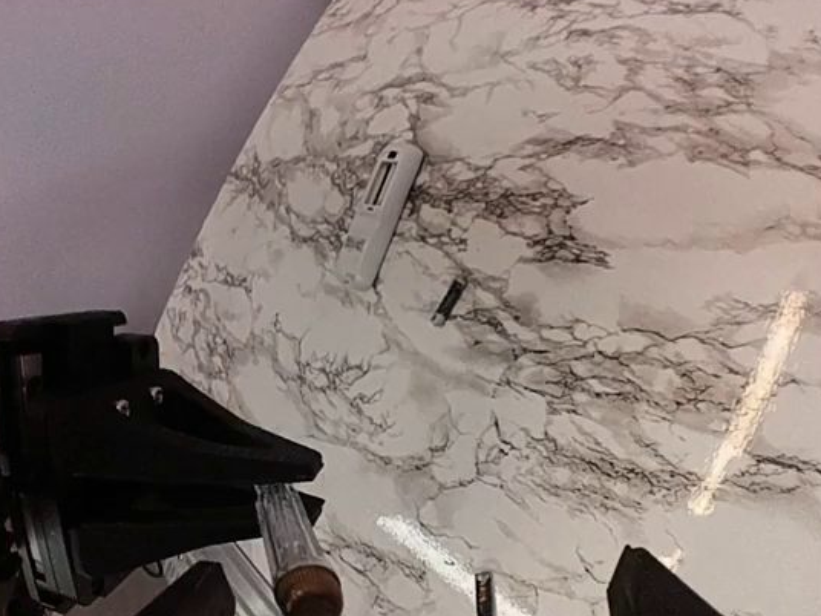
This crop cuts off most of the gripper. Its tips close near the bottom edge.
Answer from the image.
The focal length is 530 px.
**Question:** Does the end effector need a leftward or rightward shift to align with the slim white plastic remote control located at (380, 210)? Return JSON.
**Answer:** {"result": "left"}

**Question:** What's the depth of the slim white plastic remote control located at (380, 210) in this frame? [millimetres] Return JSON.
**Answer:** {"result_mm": 467}

